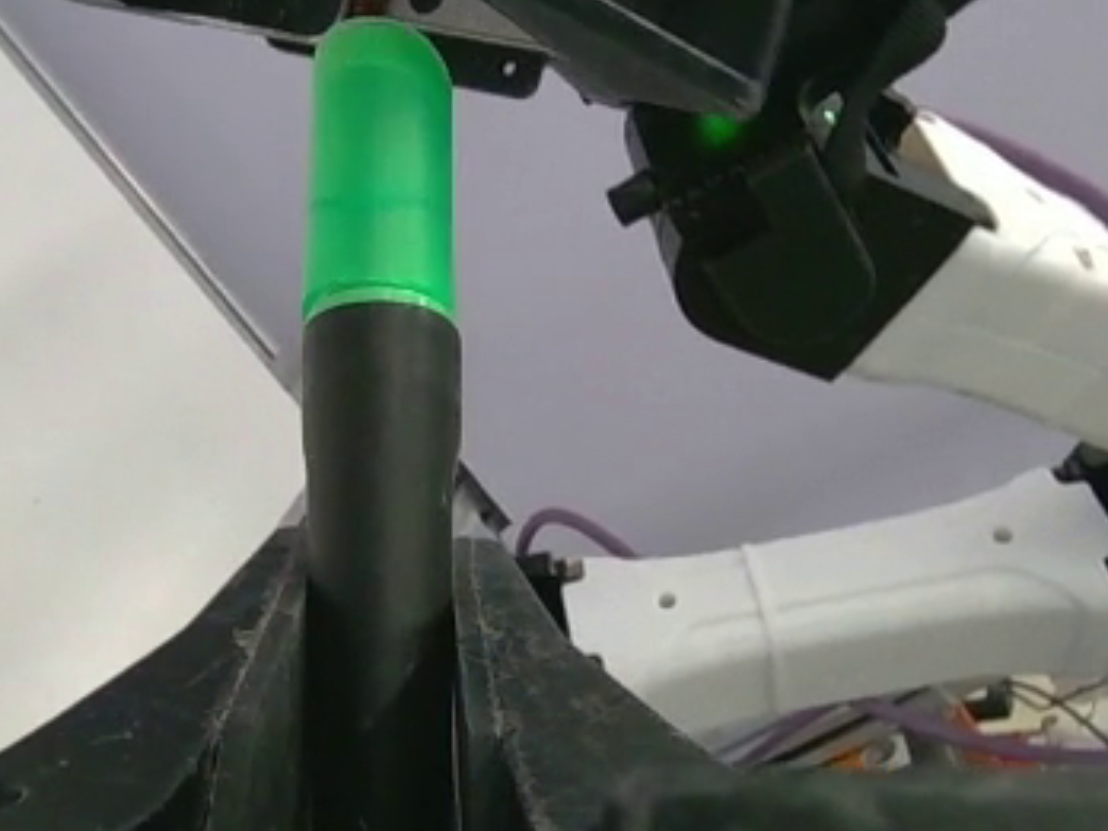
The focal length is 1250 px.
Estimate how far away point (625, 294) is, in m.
0.723
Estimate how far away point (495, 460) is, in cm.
78.4
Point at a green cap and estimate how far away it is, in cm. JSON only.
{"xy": [383, 167], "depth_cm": 13.1}
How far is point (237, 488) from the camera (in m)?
0.612
